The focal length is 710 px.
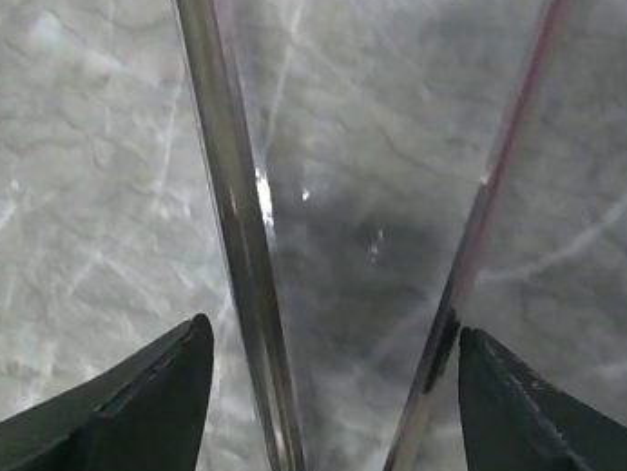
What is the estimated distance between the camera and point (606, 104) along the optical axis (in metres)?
0.14

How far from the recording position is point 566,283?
0.15 meters

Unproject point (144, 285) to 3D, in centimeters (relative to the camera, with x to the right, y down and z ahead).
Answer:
(-4.2, 1.3, 18.0)

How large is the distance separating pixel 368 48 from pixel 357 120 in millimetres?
15

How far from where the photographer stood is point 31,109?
174 millimetres

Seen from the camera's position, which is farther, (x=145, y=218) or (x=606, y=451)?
(x=145, y=218)

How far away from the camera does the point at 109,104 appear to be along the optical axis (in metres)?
0.17

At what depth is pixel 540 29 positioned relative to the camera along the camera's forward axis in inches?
5.47

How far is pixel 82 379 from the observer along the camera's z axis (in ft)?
0.64

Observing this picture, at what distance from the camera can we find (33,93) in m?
0.17

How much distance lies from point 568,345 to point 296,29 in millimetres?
92

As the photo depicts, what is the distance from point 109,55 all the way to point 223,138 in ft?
0.10

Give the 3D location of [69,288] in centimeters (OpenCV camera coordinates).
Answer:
(-6.2, 1.4, 18.6)

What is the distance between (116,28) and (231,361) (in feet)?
0.27

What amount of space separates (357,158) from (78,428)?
0.287 ft

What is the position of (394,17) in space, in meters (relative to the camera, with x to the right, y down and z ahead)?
(0.017, -0.045, 0.146)

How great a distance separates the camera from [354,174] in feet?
0.52

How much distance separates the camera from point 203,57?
0.16m

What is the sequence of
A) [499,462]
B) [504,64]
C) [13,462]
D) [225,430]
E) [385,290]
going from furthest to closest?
1. [225,430]
2. [385,290]
3. [504,64]
4. [499,462]
5. [13,462]

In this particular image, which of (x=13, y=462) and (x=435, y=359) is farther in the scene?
(x=435, y=359)

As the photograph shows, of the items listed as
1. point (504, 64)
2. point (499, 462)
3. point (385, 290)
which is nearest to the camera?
point (499, 462)

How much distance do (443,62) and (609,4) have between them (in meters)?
0.03

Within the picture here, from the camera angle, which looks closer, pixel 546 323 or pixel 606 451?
pixel 606 451
